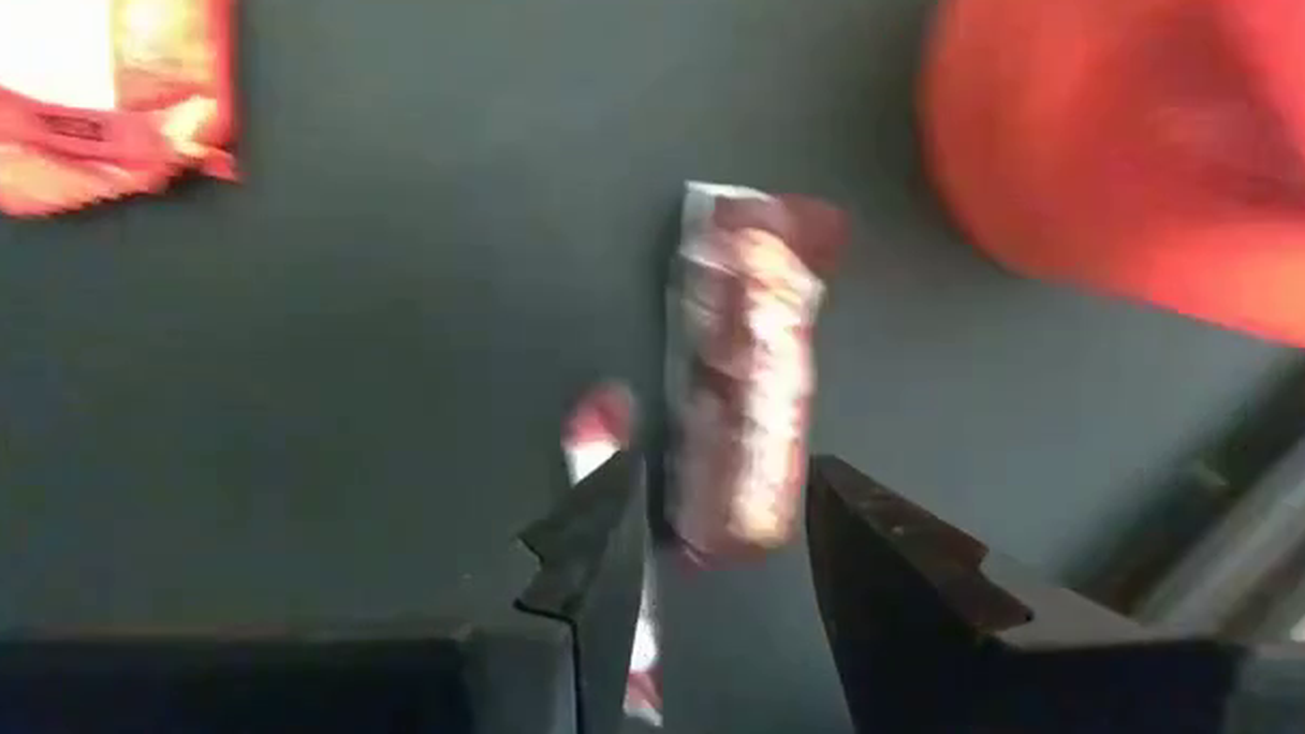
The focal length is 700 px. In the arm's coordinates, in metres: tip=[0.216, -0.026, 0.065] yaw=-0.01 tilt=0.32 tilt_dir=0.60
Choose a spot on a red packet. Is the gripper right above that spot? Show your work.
Red packet: at (101, 41)
Where the gripper would land: (632, 384)
Offset right in the image ≈ -0.099 m
Offset up in the image ≈ 0.070 m
Image right, in the arm's axes = (cos(yaw), sin(yaw)) = (cos(-0.01), sin(-0.01)) = (1.000, -0.010)
Image up, in the arm's axes = (-sin(yaw), cos(yaw)) = (0.010, 1.000)
Move = offset right × image right + offset up × image up = -0.099 × (1.000, -0.010) + 0.070 × (0.010, 1.000) = (-0.098, 0.071) m
Goal = tip + move = (0.216, -0.026) + (-0.098, 0.071) = (0.118, 0.045) m
Length of the move = √((-0.098)² + 0.071²) = 0.121 m
Lined up (within 0.02 m)? 0.121 ≥ 0.02, so no
